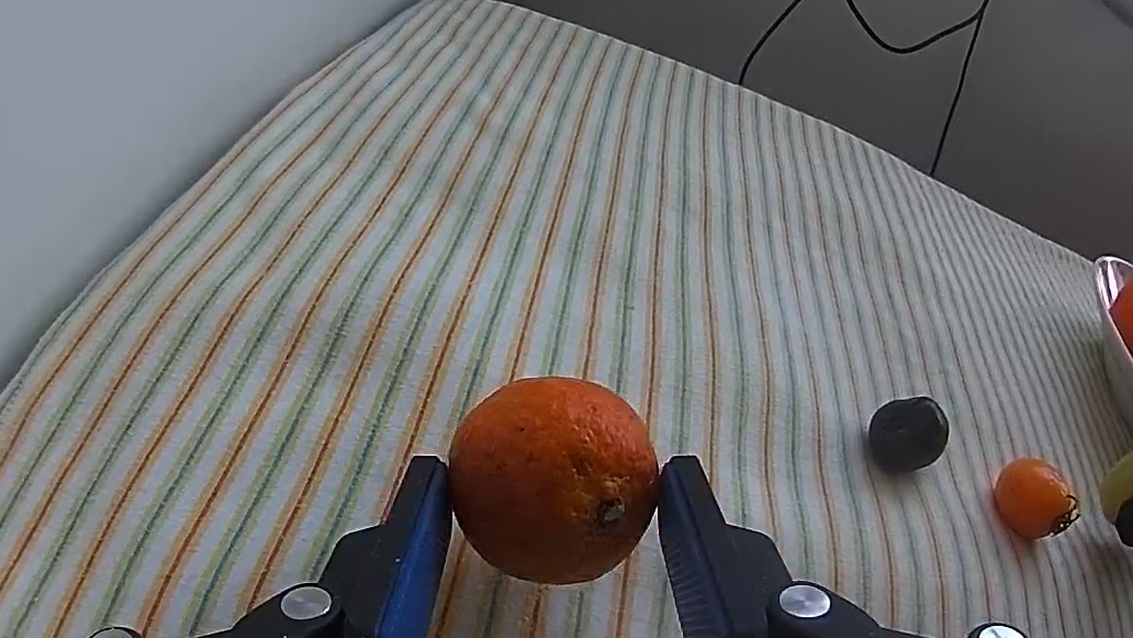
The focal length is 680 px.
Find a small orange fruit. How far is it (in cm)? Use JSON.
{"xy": [553, 471], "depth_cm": 10.7}
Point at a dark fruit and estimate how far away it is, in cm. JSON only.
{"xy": [907, 432], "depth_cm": 17.8}
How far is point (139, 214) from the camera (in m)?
0.181
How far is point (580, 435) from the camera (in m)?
0.110
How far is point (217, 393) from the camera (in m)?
0.142
